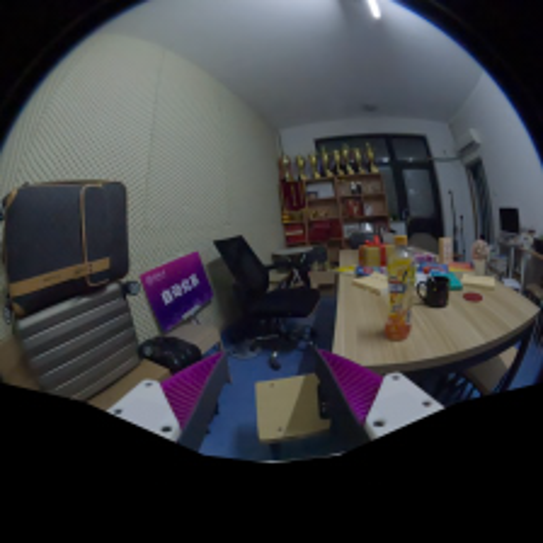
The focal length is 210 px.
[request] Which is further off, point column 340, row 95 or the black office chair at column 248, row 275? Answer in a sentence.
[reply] Checking point column 340, row 95 against the black office chair at column 248, row 275, the farther from the camera turns out to be point column 340, row 95.
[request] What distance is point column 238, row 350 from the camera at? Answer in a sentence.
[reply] Point column 238, row 350 appears at a camera distance of 5.7 ft.
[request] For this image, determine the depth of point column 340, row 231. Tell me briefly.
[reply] Point column 340, row 231 sits 10.8 ft from the camera.
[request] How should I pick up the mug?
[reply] By its handle, keeping it upright.
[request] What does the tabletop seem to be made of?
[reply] Wood or wood laminate.
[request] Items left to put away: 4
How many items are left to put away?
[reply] 4 items
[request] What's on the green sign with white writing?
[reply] The sign is purple, not green; its white writing looks Chinese.
